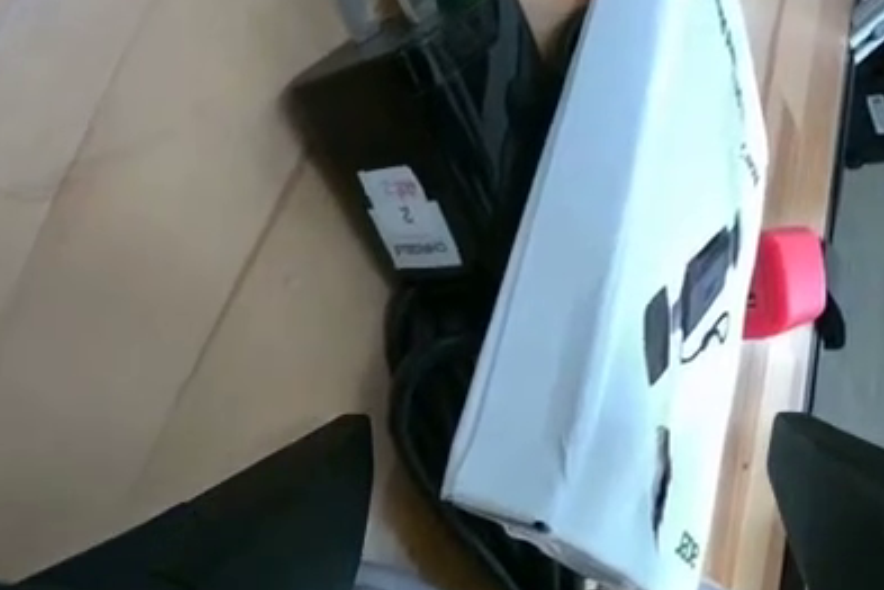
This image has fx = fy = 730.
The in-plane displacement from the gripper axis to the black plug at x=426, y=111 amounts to 2.2 cm left and 4.8 cm up.
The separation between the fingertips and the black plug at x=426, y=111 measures 5.4 cm.
